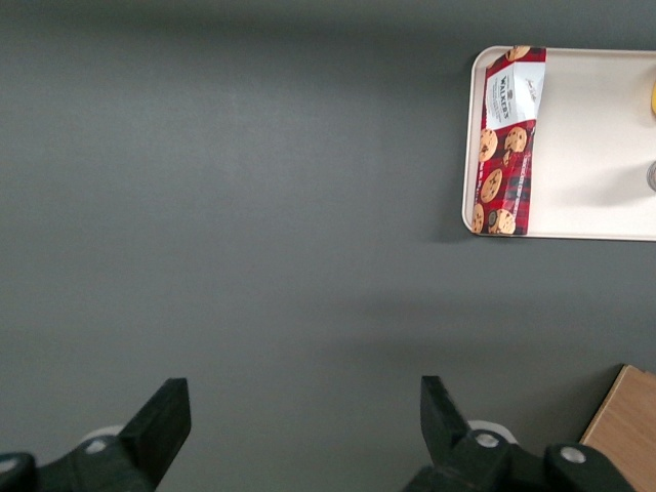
What is the distance between the camera and the surface at (630,166)?
Answer:
It's about 23.0 inches away.
what is distance of the surface at (139,382) to the camera
Answer:
About 24.6 inches.
How far off is the surface at (211,344) from whoever took this picture?
Answer:
The depth is 24.3 inches.
